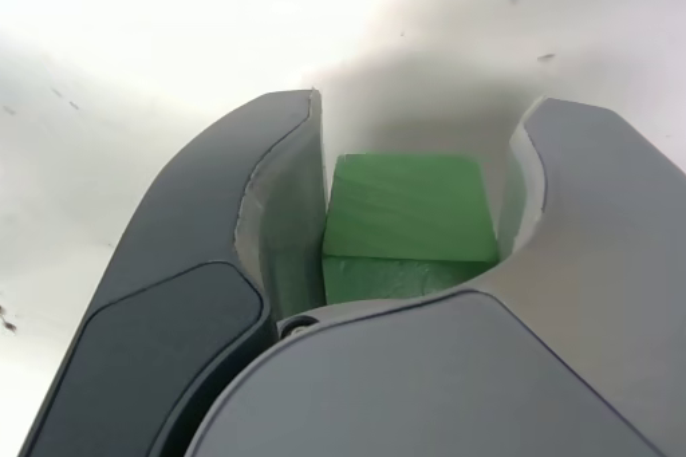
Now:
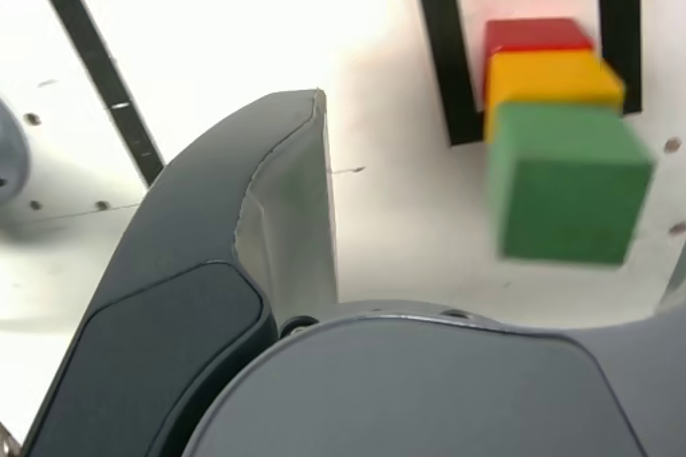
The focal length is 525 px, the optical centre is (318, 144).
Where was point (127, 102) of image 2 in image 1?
out of view
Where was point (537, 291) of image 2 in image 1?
[598, 61]
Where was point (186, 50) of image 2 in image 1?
out of view
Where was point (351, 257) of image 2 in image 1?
[292, 42]
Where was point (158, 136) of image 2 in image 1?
out of view
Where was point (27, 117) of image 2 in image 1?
out of view
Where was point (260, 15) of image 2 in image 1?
out of view
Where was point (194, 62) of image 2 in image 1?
out of view
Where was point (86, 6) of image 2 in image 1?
out of view
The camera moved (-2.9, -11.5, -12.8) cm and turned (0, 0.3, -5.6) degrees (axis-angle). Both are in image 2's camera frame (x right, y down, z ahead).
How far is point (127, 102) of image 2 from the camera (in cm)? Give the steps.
Match in image 1: out of view, so can't triangulate
Depth ≈ 30.6 cm
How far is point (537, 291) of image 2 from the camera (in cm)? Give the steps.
Match in image 1: (598, 61)
Lens distortion: small
With the camera's turn undone = (598, 61) rotated by (0, -0.3, 5.6) degrees = (601, 89)
Disparity in y = 89 - 291 = -202 px
Pixels from centre = 89 - 144 = -55 px
Depth = (focal length × move down - pixels from centre × move ahead) / disparity = (525 × (-11.5) - (-55) × (-12.8)) / (-202) = (-6037.5 - 704) / (-202) = -6741.5 / (-202) = 33.4 cm
